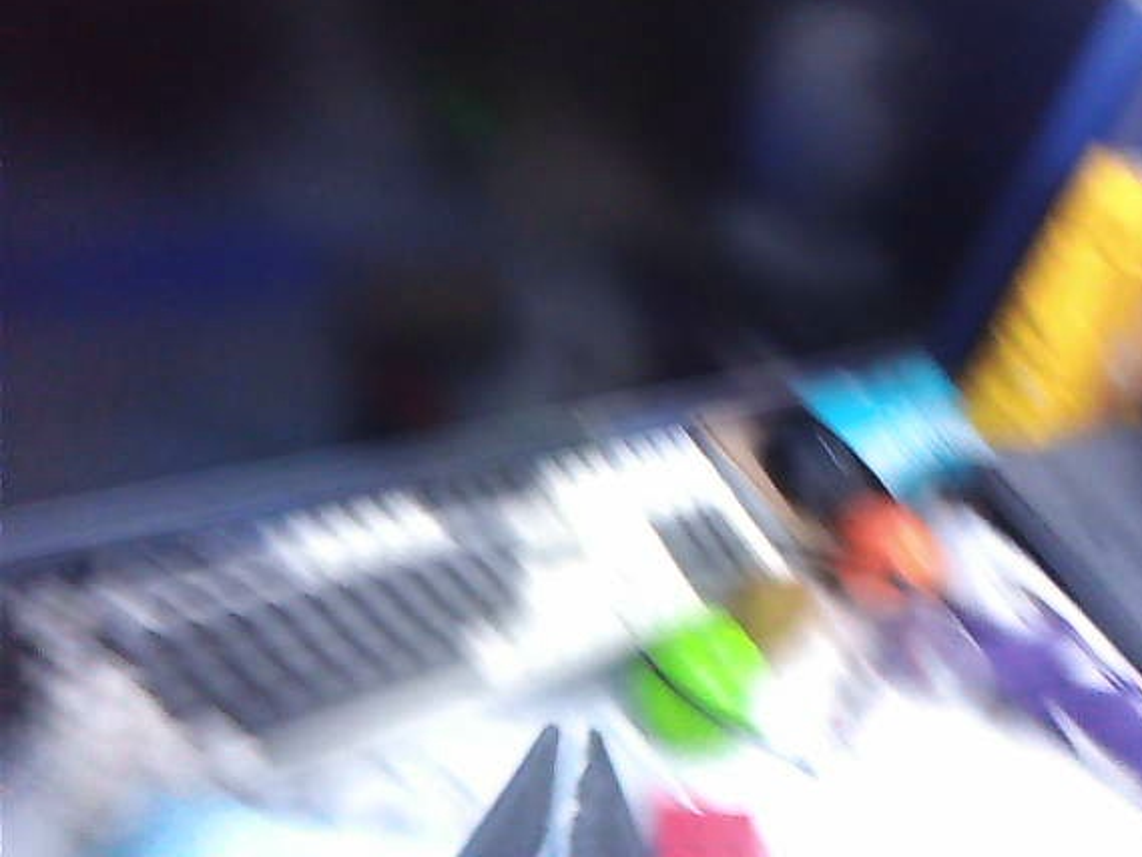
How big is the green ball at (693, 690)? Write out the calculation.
Physical size ≈ 8.1 cm
Edge pixels: (640, 720), (761, 653)
Size in the image = sqrt((761 - 640)^2 + (720 - 653)^2) = 138 px
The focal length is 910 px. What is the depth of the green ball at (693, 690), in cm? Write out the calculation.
Depth = focal length * physical size / size in the image = 910 * 8.1 / 138 = 53.4 cm
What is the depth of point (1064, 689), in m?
0.597
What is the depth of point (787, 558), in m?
0.719
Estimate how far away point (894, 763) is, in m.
0.573
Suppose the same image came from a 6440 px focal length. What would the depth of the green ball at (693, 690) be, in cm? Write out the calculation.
Depth = focal length * physical size / size in the image = 6440 * 8.1 / 138 = 378.0 cm
